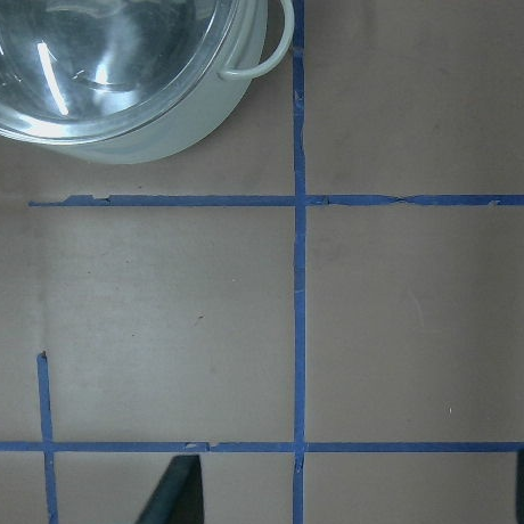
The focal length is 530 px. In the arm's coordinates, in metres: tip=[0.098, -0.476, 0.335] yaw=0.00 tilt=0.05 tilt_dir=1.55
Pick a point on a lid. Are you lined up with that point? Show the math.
Lid: pixel (47, 71)
Where the gripper would land: (330, 311)
Offset right in the image ≈ -0.220 m
Offset up in the image ≈ 0.204 m
Image right, in the arm's axes = (cos(yaw), sin(yaw)) = (cos(0.00), sin(0.00)) = (1.000, 0.000)
Image up, in the arm's axes = (-sin(yaw), cos(yaw)) = (0.000, 1.000)
Move = offset right × image right + offset up × image up = -0.220 × (1.000, 0.000) + 0.204 × (0.000, 1.000) = (-0.220, 0.204) m
Target = tip + move = (0.098, -0.476) + (-0.220, 0.204) = (-0.122, -0.272) m
Length of the move = √((-0.220)² + 0.204²) = 0.300 m
Lined up (within 0.02 m)? 0.300 ≥ 0.02, so no
